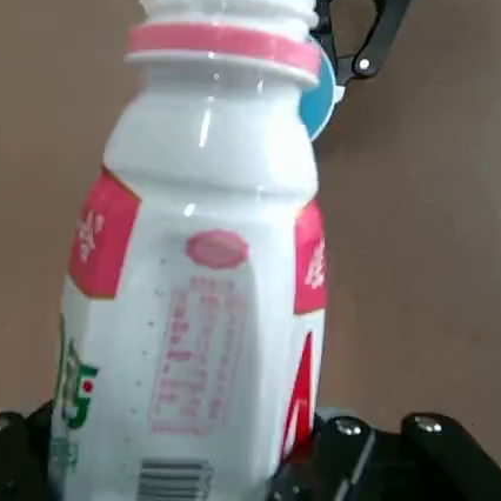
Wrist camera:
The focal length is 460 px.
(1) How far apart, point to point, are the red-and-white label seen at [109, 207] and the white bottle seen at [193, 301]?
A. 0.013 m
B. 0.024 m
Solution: B
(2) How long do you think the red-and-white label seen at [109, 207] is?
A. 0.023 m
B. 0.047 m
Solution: A
